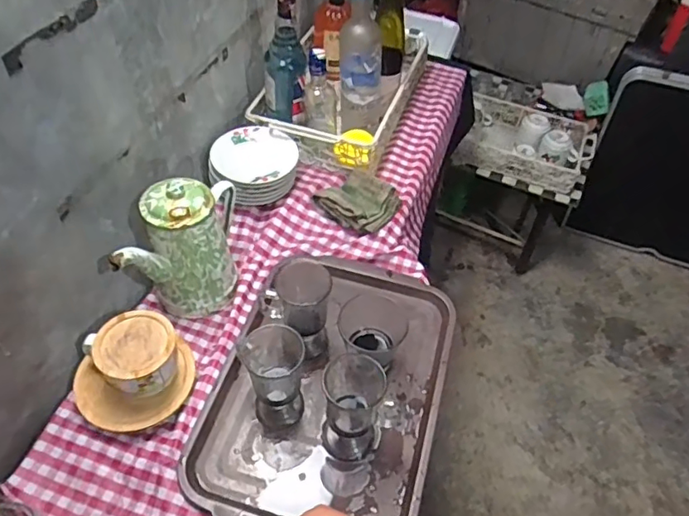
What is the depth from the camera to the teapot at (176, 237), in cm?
83.1
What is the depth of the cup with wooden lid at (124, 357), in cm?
74.7
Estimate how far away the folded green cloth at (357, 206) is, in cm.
98.8
